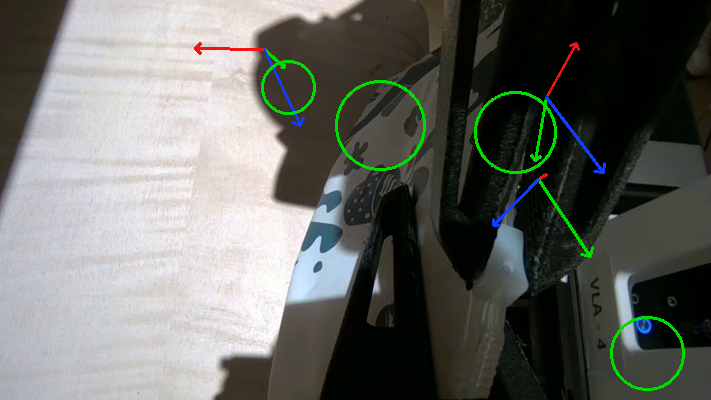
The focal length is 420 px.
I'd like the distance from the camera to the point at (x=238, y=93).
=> 23 cm
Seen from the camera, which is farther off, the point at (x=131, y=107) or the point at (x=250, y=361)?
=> the point at (x=131, y=107)
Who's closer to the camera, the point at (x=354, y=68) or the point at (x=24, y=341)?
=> the point at (x=24, y=341)
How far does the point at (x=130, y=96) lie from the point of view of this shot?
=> 22 cm
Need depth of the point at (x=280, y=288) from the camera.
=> 20 cm
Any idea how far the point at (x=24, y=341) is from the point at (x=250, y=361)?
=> 9 cm
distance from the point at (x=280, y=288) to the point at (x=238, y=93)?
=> 11 cm
